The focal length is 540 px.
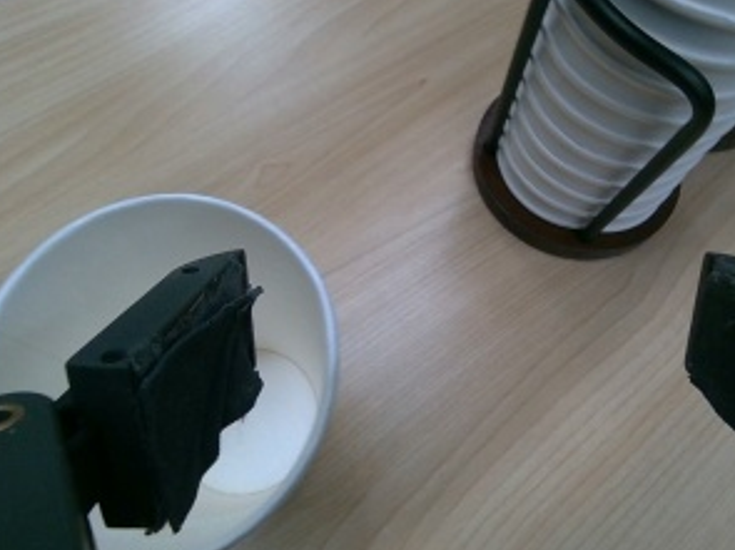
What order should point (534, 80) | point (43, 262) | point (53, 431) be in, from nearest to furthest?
point (53, 431) → point (43, 262) → point (534, 80)

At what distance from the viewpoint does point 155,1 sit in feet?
1.07

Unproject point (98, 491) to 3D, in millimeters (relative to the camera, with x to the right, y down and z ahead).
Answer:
(-33, 27, 70)

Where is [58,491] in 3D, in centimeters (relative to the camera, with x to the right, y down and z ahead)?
(-3.0, 2.1, 5.6)

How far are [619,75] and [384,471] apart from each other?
173mm

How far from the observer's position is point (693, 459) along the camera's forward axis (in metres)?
0.22

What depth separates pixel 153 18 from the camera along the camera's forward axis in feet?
1.05

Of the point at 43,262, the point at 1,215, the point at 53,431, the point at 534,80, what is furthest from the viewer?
the point at 1,215

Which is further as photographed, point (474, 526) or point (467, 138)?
point (467, 138)

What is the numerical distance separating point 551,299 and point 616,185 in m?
0.07

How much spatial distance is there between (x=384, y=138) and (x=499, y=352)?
0.13 metres

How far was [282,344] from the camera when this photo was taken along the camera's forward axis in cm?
23.5

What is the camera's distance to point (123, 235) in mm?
153

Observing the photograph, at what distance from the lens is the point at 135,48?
0.31 m

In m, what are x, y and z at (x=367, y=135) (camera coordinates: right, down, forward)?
(0.001, -0.074, 0.288)

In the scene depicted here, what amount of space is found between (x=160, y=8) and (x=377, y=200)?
0.583 feet

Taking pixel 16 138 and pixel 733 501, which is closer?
pixel 733 501

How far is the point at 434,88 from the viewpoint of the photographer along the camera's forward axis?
299 millimetres

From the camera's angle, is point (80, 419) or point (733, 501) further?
point (733, 501)

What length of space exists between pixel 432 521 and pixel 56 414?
18.1 cm

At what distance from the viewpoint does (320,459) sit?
0.742ft

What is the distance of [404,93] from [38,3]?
8.51 inches

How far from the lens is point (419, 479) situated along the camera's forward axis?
0.22 metres
